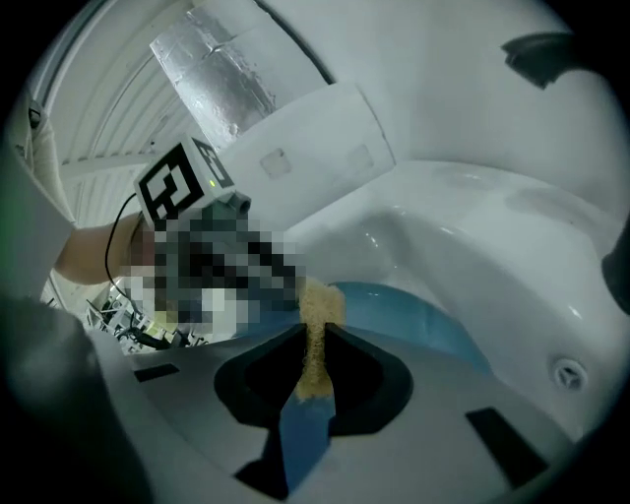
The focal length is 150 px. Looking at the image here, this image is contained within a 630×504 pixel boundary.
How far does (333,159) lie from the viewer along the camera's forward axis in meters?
0.29

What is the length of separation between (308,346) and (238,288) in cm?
7.9

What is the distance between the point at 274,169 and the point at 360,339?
1.096 feet

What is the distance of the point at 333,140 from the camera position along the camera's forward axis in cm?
27.6

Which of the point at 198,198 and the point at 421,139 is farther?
the point at 421,139

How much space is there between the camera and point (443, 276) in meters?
0.13

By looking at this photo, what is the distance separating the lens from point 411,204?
0.16 m

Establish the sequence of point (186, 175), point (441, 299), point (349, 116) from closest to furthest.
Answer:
point (186, 175), point (441, 299), point (349, 116)

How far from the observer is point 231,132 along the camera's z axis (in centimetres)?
29.7

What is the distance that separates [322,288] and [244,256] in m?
0.08

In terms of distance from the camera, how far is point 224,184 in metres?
0.12

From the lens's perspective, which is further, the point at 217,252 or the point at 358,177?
the point at 358,177

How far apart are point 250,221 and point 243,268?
0.838ft

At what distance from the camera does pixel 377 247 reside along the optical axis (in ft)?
0.69

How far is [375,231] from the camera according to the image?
20.5 centimetres

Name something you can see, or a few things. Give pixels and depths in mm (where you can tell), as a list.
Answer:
- drain fitting (566, 372)
- yellow sponge (317, 320): 113 mm

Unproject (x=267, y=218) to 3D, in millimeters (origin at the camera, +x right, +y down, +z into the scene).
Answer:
(-116, -79, 341)

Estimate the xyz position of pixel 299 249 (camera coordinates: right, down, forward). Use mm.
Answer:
(-26, -2, 236)
